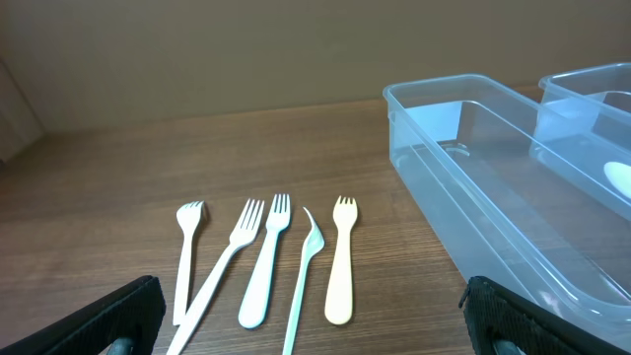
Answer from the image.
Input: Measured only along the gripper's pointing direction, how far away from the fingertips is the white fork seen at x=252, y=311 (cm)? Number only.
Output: 12.0
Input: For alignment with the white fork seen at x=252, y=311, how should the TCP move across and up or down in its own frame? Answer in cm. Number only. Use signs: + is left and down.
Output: (5.2, 14.4)
